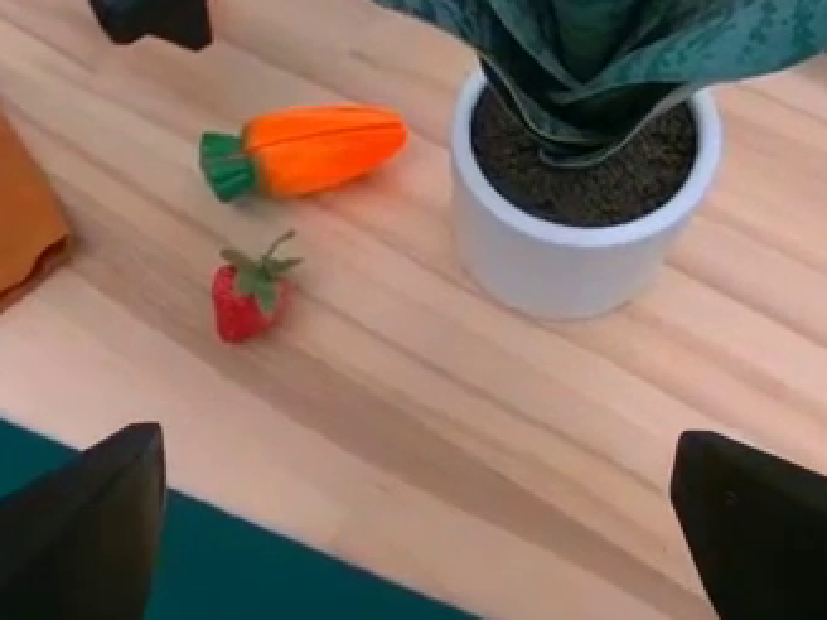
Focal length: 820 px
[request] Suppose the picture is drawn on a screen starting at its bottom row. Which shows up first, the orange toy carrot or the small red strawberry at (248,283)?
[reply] the small red strawberry
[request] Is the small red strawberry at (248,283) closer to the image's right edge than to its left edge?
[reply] no
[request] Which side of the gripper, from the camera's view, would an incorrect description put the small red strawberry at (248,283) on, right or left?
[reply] right
